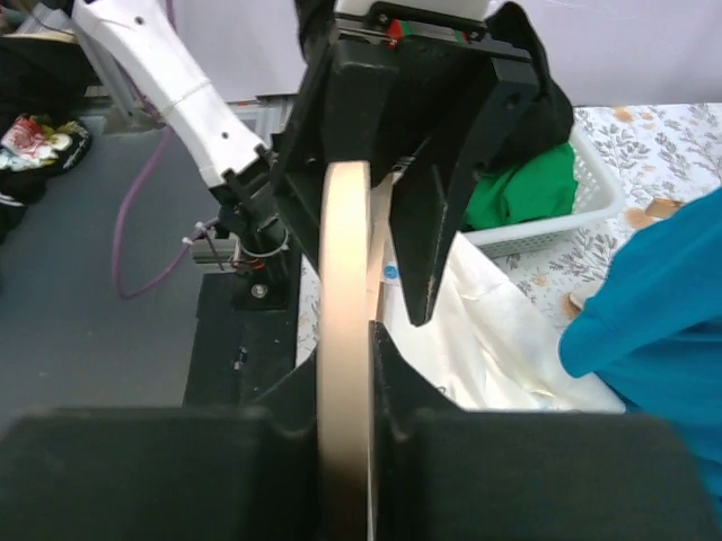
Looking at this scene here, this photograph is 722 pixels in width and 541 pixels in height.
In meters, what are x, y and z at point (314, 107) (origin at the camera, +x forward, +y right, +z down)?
(0.168, -0.018, -0.064)

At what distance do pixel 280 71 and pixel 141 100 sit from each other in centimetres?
23.1

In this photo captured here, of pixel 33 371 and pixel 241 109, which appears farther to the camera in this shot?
pixel 241 109

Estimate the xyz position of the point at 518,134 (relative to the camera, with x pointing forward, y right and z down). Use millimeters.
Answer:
(461, 164, -147)

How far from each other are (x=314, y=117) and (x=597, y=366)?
0.759 feet

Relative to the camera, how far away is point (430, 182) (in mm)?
203

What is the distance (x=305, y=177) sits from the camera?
204 millimetres

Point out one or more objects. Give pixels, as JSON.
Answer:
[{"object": "wooden hanger", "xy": [344, 225]}]

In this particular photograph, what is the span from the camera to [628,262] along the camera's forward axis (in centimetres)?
27.3

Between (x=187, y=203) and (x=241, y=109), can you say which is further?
(x=241, y=109)

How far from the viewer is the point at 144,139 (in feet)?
2.38

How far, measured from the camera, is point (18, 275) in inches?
23.04

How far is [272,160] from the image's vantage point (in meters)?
0.48

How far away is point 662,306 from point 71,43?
2.918 ft

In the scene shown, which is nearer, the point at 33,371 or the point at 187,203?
the point at 33,371

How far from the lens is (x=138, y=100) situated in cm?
71.5

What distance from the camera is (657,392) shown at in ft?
1.06

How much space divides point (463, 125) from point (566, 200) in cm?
36.5
